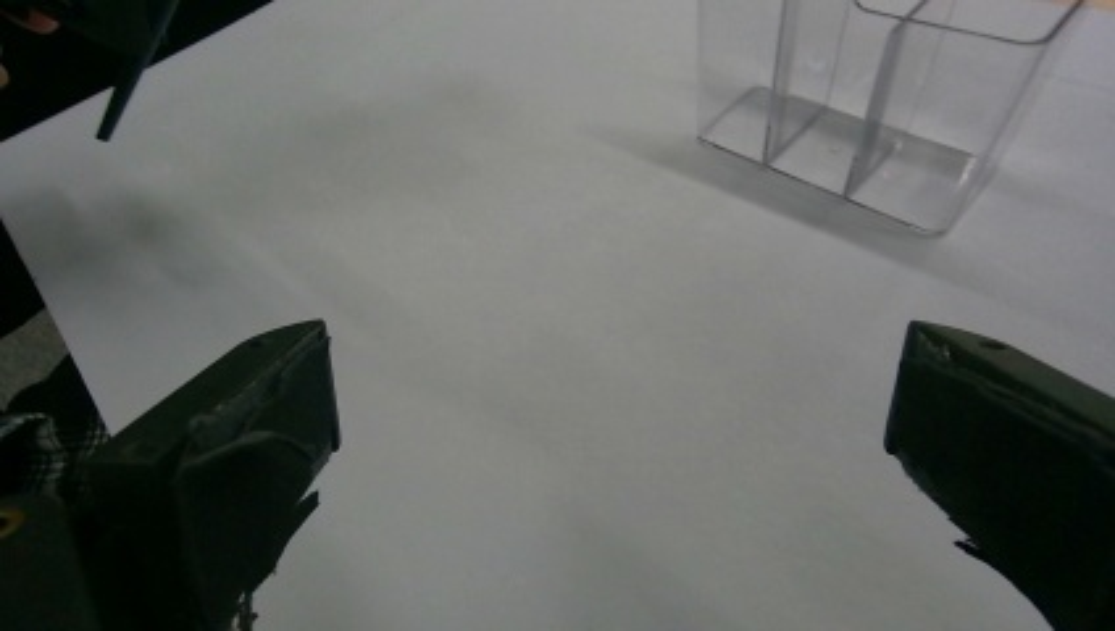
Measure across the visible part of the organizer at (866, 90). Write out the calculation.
True size ≈ 13.2 cm
Opposite edges: (700, 116), (1019, 116)
Apparent size = 1019 - 700 = 319 px
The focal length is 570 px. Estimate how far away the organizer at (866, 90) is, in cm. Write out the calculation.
Distance = focal length * true size / apparent size = 570 * 13.2 / 319 = 23.6 cm
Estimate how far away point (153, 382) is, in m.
0.273
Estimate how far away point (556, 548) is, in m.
0.196
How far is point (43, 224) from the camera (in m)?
0.370
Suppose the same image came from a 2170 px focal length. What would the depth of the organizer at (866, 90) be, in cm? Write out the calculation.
Distance = focal length * true size / apparent size = 2170 * 13.2 / 319 = 89.8 cm
